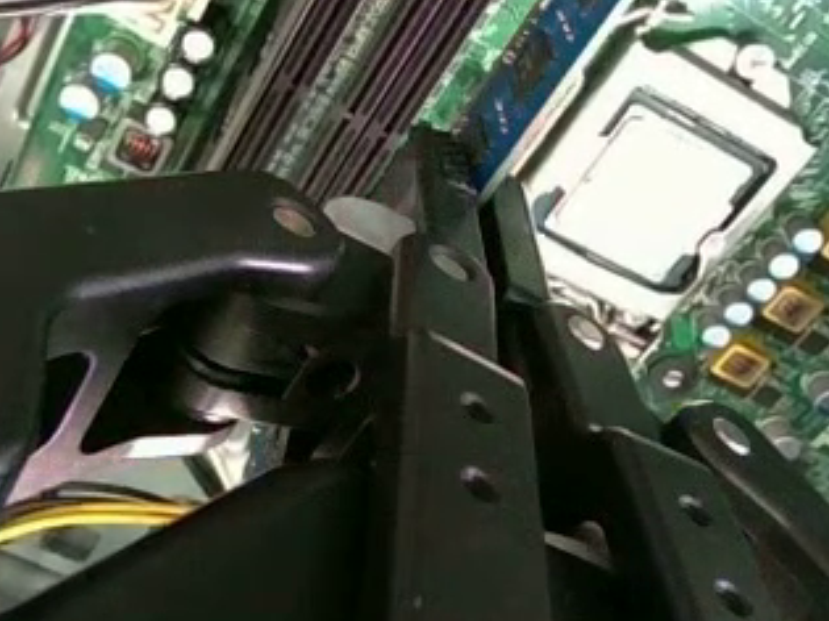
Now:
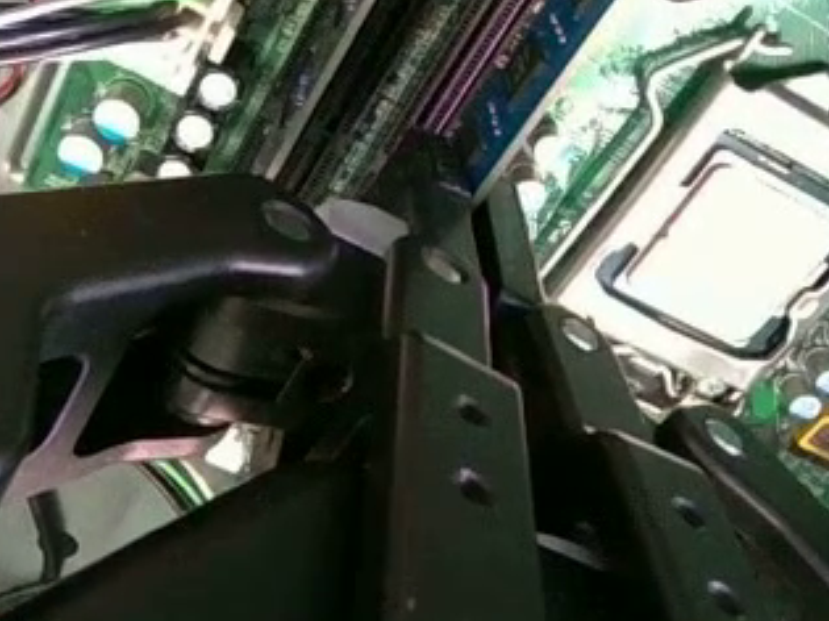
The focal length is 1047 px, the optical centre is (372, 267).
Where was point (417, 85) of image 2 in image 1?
[371, 44]
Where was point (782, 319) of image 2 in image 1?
[694, 257]
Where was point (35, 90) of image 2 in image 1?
[41, 45]
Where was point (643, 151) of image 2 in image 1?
[567, 104]
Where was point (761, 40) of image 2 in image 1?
[666, 8]
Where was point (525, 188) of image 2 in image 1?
hidden
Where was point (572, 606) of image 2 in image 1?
on the gripper
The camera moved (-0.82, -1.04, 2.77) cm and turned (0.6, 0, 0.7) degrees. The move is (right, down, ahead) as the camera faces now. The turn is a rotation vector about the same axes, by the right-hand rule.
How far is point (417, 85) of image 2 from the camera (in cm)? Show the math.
Match in image 1: (371, 44)
Lens distortion: small
With the camera's turn undone = (371, 44) rotated by (-0.6, 0, -0.7) degrees = (368, 55)
Shift in x = 368 - 417 = -49 px
Pixels from centre = 368 - 372 = -4 px
Depth = (focal length * move right - pixels from centre * move ahead) / shift = (1047 * (-0.82) - (-4) * 2.77) / (-49) = (-858.54 - (-11.08)) / (-49) = -847.46 / (-49) = 17.3 cm
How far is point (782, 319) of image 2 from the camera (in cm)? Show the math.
Match in image 1: (694, 257)
Lens distortion: small
With the camera's turn undone = (694, 257) rotated by (-0.6, 0, -0.7) degrees = (694, 264)
Shift in x = 694 - 782 = -88 px
Pixels from centre = 694 - 372 = 322 px
Depth = (focal length * move right - pixels from centre * move ahead) / shift = (1047 * (-0.82) - 322 * 2.77) / (-88) = (-858.54 - 891.94) / (-88) = -1750.48 / (-88) = 19.9 cm
